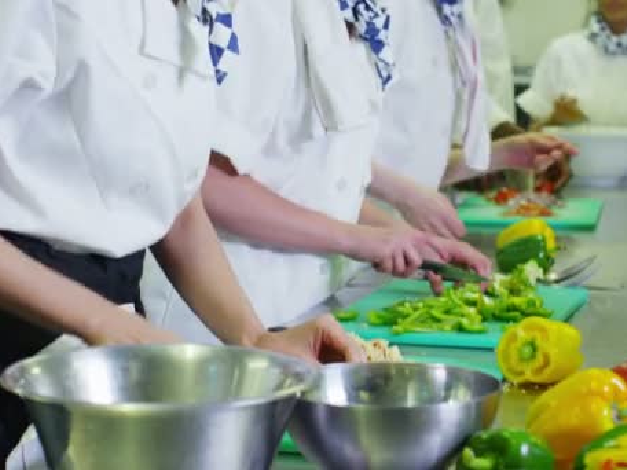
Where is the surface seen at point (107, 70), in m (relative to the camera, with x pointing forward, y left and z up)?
(1.56, 0.22, 0.17)

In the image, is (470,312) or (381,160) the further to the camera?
(381,160)

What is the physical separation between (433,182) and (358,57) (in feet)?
2.46

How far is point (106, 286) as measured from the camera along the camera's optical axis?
5.46 feet

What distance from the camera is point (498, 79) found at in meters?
4.62

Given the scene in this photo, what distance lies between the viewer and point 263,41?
7.24 feet

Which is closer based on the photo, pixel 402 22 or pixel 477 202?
pixel 402 22

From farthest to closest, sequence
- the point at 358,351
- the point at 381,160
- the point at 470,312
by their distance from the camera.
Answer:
the point at 381,160 → the point at 470,312 → the point at 358,351

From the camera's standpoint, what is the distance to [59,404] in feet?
3.45

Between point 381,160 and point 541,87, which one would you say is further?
point 541,87

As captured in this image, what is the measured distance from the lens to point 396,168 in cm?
312

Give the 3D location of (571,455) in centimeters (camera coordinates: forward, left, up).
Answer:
(129, -23, -20)

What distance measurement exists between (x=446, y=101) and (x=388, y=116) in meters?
0.15

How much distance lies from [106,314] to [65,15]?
0.32 meters

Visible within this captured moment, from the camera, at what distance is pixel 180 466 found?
106 cm

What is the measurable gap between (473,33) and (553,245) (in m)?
0.70

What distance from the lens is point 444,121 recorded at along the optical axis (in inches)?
125

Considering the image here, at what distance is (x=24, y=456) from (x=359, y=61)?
1206 millimetres

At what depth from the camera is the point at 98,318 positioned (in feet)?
4.61

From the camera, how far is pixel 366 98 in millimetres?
2459

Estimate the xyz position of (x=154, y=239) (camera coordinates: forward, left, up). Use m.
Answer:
(1.69, 0.18, -0.01)

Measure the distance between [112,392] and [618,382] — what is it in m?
0.47

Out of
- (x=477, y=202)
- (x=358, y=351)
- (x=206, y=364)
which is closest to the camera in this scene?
(x=206, y=364)
